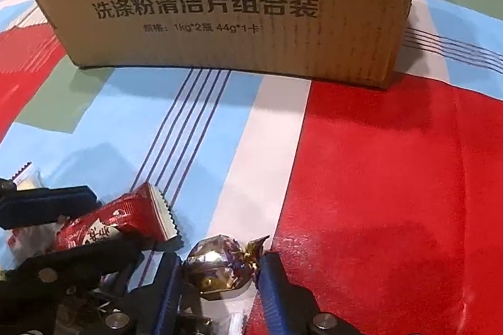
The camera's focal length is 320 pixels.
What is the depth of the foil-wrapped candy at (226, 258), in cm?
13.1
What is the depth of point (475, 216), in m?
0.124
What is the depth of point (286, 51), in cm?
16.8
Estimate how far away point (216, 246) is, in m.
0.123
